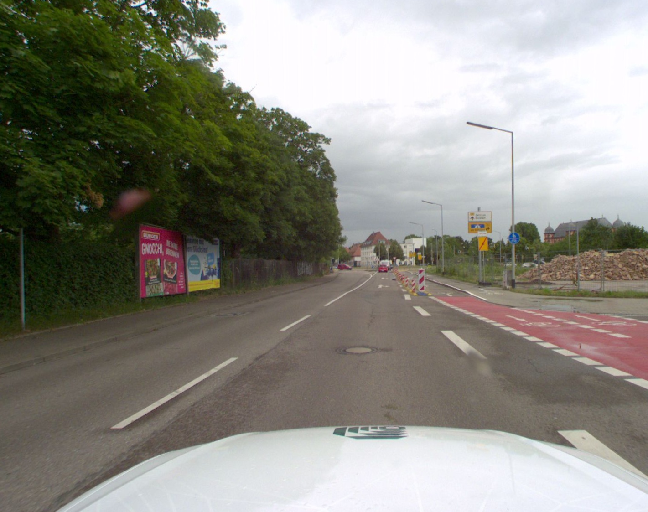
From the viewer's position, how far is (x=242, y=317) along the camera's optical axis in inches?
527

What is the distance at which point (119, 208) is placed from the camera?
13.3 meters

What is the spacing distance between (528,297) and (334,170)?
25.5 meters

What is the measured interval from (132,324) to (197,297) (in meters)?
7.79

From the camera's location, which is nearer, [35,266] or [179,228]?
[35,266]

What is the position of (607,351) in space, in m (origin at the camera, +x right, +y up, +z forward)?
(4.59, -1.52, 6.73)

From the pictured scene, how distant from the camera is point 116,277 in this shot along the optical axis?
14.9 m

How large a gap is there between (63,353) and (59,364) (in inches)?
39.2

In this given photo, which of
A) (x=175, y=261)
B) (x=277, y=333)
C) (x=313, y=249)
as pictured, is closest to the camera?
(x=277, y=333)

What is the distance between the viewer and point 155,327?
11709 mm

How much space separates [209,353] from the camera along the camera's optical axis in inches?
305

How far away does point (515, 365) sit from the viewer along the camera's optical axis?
610cm

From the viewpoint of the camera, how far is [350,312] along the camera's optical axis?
13.4 meters

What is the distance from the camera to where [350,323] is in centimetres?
1083

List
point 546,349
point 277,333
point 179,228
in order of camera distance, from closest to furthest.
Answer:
point 546,349 < point 277,333 < point 179,228

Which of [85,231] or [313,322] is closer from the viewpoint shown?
[313,322]

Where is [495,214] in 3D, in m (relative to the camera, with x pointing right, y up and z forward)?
(11.59, 2.76, 28.88)

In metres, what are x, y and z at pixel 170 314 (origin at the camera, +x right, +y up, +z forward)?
(-4.55, -1.74, 13.80)

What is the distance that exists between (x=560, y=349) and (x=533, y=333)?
64.3 inches

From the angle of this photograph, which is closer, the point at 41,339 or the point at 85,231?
the point at 41,339

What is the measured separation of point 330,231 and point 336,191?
15.2 meters

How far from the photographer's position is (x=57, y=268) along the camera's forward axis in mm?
12509

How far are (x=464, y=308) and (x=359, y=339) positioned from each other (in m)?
6.59
